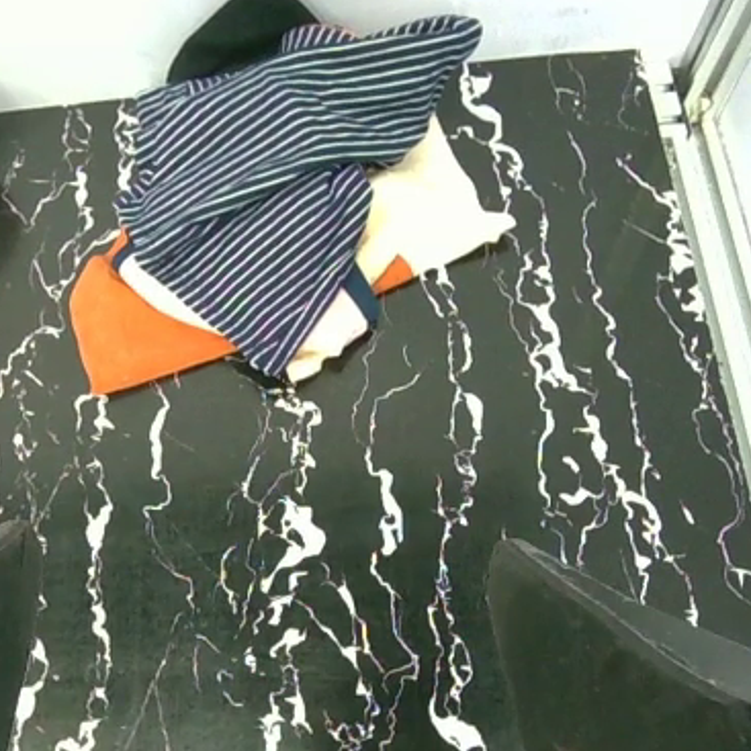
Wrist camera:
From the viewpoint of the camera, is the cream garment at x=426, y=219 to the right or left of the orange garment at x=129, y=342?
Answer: Right.
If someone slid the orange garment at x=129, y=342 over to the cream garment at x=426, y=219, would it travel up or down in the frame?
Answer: Up.
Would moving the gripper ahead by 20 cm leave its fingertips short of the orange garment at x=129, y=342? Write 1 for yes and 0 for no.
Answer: 1
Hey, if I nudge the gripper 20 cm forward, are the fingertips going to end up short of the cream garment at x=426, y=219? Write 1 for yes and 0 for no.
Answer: 1
